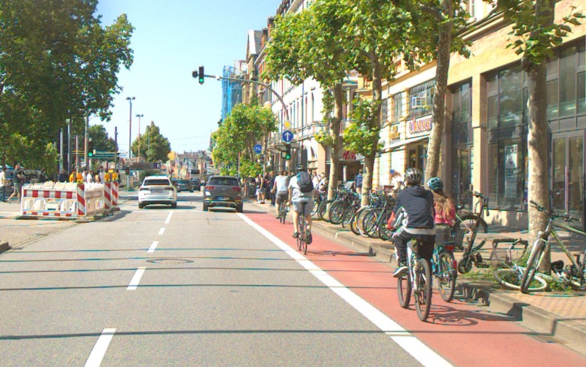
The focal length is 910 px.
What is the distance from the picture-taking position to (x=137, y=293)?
37.9 ft

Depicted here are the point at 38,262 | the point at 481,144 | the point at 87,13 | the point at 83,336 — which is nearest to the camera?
the point at 83,336

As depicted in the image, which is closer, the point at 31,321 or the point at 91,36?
the point at 31,321

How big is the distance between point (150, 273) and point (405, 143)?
27.3 m

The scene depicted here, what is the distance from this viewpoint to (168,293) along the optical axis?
11.6 meters

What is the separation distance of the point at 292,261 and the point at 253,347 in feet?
27.5

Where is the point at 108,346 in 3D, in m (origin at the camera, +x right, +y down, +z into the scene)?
(-1.64, 1.38, 8.02)

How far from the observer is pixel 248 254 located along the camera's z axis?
1765cm

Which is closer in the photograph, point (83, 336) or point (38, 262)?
point (83, 336)

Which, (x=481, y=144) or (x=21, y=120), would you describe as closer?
(x=481, y=144)

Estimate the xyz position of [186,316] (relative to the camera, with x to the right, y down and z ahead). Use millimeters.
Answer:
(-1155, 1367, 9833)

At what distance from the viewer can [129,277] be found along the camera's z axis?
13542 mm

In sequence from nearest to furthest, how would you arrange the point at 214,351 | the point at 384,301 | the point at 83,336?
the point at 214,351
the point at 83,336
the point at 384,301

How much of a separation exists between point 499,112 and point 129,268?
17043 millimetres

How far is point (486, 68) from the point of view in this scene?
29245mm

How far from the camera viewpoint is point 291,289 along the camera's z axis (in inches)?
492

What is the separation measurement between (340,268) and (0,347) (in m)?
8.43

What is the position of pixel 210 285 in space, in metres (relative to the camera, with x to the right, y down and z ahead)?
(-1.13, 1.33, 12.45)

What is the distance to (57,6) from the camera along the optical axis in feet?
198

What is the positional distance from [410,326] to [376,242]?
433 inches

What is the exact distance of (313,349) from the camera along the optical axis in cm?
821

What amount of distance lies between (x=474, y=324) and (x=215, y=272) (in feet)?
16.7

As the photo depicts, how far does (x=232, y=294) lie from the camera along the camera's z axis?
11.6 metres
